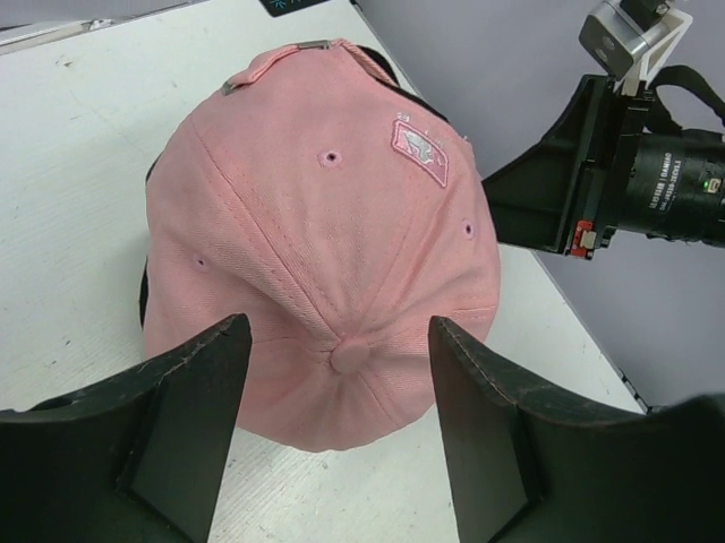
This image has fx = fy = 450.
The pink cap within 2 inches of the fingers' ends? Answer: Yep
